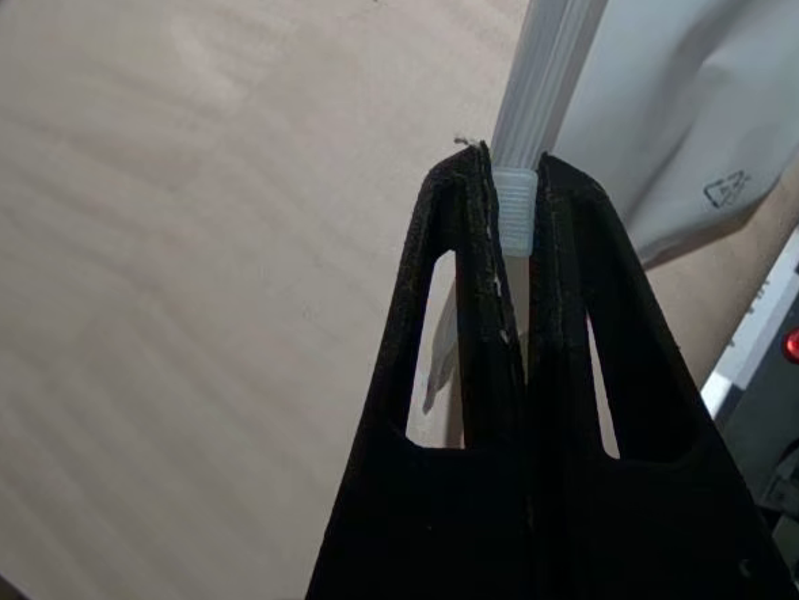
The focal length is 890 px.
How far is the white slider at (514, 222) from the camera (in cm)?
11.9
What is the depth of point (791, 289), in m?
0.698
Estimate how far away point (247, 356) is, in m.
0.206
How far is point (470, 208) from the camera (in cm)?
10.8
